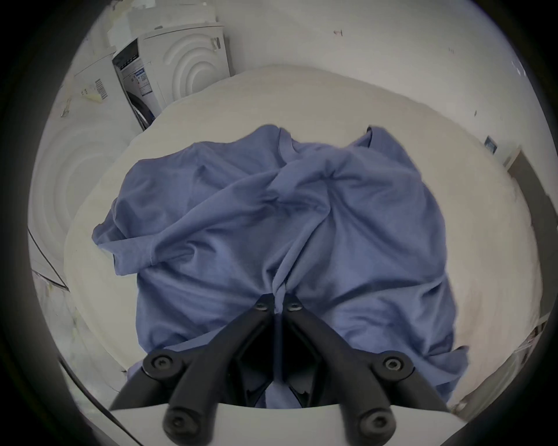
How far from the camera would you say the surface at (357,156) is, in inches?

The depth is 6.2 in.

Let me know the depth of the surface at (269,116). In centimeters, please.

Estimated at 27.7 cm.

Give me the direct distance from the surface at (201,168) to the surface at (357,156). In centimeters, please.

About 18.5 cm apart.

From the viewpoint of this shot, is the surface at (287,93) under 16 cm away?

nope

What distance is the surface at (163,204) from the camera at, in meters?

About 0.168 m from the camera.

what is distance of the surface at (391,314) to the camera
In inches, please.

Around 4.4 in.

